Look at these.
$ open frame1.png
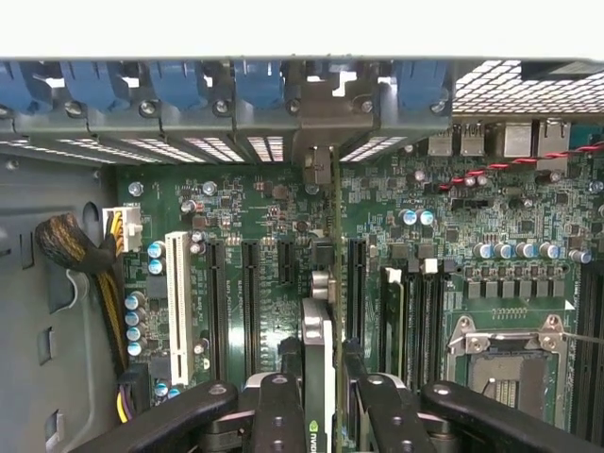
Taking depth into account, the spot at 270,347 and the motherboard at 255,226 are 73 millimetres apart.
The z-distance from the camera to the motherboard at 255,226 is 216 millimetres.
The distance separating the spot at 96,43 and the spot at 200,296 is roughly 173 millimetres.
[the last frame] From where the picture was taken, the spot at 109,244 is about 170 millimetres away.
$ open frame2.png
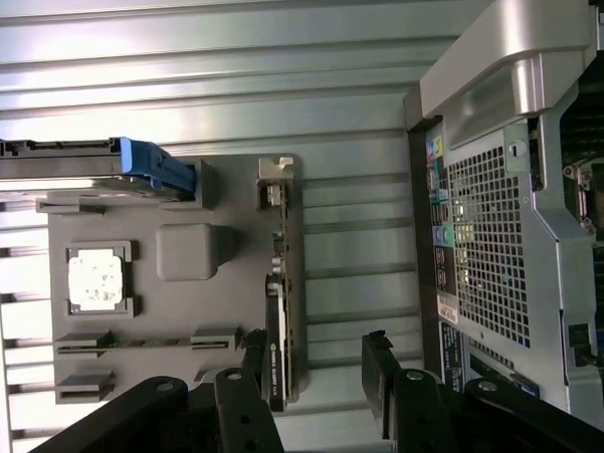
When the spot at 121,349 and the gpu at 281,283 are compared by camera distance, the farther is the spot at 121,349.
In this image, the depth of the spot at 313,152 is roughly 347 millimetres.
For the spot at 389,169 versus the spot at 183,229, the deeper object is the spot at 389,169.
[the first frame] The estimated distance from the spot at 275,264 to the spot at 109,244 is 89 millimetres.
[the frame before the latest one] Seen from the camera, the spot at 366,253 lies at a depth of 213 millimetres.
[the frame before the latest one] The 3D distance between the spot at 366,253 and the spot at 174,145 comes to 124 millimetres.
